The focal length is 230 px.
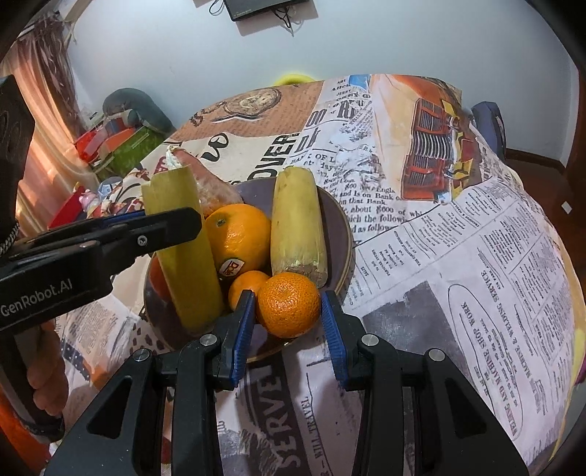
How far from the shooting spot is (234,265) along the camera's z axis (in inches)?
6.05

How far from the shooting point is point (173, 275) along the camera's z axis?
0.424 feet

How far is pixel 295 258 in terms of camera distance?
0.135m

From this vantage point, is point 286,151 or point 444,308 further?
point 286,151

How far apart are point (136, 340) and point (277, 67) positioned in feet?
4.228

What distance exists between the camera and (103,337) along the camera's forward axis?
0.177 meters

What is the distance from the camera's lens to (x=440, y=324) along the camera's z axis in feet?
0.384

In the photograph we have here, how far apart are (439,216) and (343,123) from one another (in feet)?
0.671

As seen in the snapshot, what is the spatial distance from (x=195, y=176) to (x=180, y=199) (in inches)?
2.33

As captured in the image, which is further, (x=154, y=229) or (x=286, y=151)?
(x=286, y=151)

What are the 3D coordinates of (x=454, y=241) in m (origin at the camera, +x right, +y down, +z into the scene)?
(0.135, -0.001, 0.146)

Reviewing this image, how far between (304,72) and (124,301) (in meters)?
1.244

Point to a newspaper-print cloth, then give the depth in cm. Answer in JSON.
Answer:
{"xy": [458, 256], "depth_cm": 13.7}

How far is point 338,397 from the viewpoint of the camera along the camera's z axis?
0.111 m

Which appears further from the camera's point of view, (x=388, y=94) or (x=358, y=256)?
(x=388, y=94)

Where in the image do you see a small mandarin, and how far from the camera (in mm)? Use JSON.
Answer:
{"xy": [288, 305], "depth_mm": 109}

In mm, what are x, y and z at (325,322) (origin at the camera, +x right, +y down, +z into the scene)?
(18, 36, 99)

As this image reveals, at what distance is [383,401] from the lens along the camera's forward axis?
0.047 metres

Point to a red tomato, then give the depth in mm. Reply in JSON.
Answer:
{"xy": [158, 278], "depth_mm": 159}

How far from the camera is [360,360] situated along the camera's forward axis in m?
0.070
